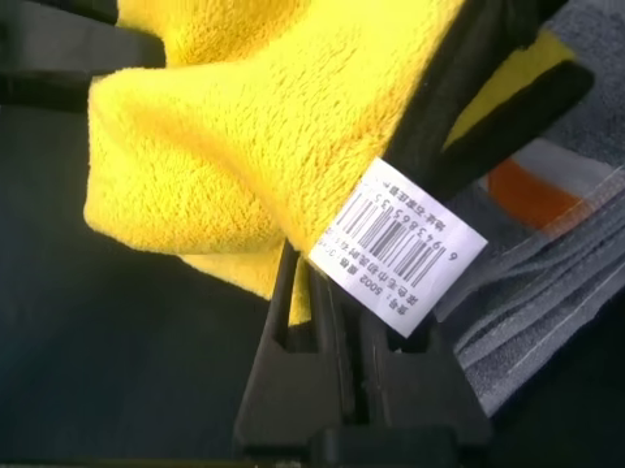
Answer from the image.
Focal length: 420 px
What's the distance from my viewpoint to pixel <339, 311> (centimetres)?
Approximately 8.4 cm

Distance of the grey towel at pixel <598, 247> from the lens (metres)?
Approximately 0.154 m

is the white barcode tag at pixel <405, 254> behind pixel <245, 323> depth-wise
No

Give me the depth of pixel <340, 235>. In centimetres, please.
Approximately 8.3 cm

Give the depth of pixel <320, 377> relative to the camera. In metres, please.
Approximately 0.075 m

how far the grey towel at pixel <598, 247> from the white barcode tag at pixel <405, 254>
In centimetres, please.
Approximately 11.6 cm

